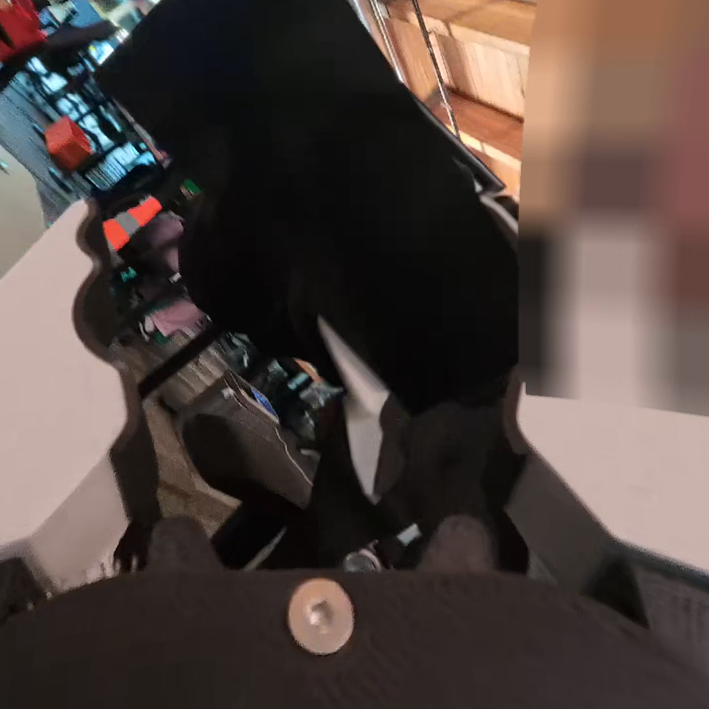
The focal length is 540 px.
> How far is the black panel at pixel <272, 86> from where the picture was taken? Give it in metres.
0.155
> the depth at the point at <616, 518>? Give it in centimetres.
6.8
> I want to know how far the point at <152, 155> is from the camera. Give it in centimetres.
430.5
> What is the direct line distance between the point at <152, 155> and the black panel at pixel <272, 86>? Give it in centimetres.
480.3
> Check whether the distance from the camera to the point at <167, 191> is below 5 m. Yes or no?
Yes
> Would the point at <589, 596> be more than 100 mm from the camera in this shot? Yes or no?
No
